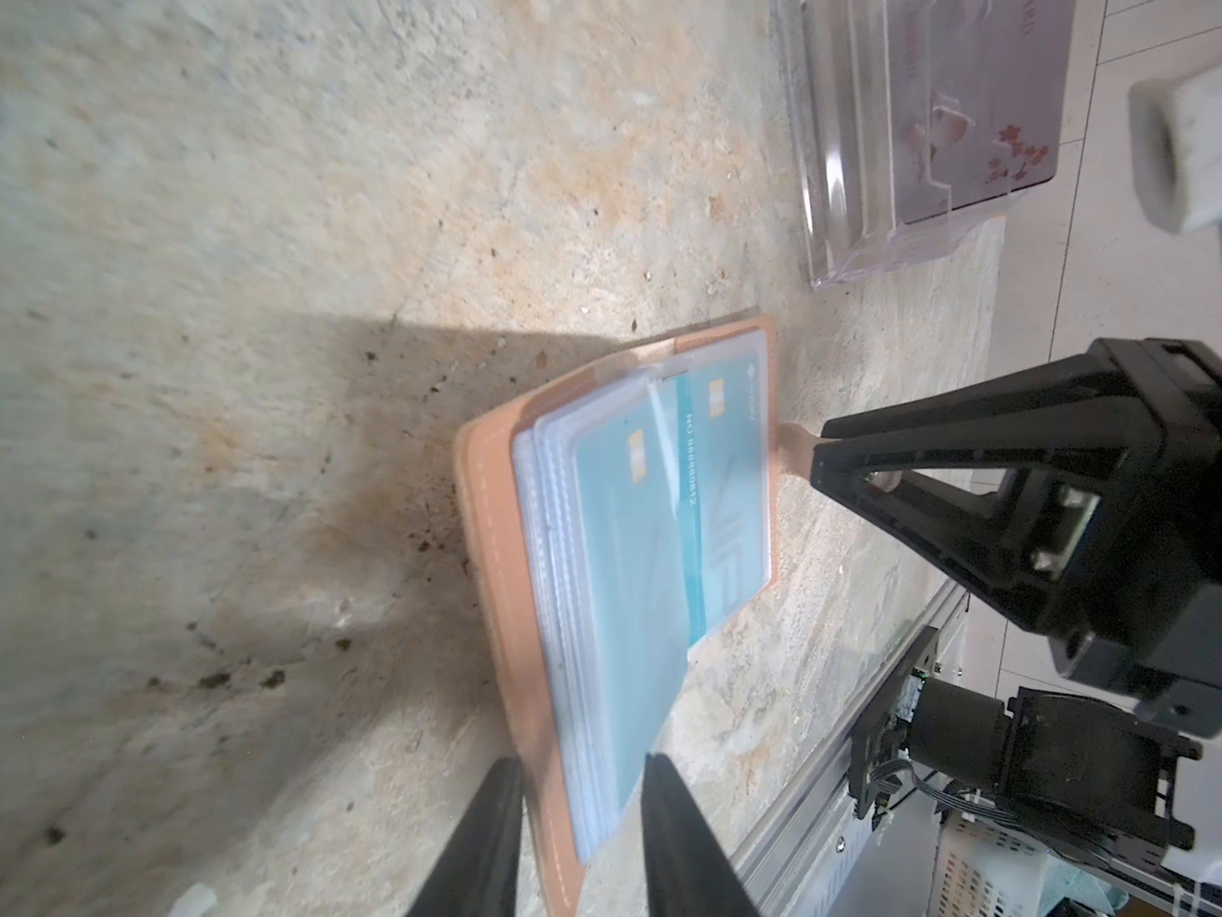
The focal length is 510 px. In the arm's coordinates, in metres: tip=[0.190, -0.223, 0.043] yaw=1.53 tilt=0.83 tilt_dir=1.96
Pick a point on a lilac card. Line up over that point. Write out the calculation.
Lilac card: at (987, 119)
Where the gripper would land: (519, 741)
Gap right in the image ≈ 0.208 m
Gap up in the image ≈ 0.169 m
Image right, in the arm's axes = (cos(yaw), sin(yaw)) = (cos(1.53), sin(1.53)) = (0.041, 0.999)
Image up, in the arm's axes = (-sin(yaw), cos(yaw)) = (-0.999, 0.041)
Move = gap right × image right + gap up × image up = 0.208 × (0.041, 0.999) + 0.169 × (-0.999, 0.041) = (-0.160, 0.215) m
New position = tip + move = (0.190, -0.223) + (-0.160, 0.215) = (0.030, -0.008) m
Length of the move = √((-0.160)² + 0.215²) = 0.268 m
Lined up already (within 0.02 m)? 0.268 ≥ 0.02, so no
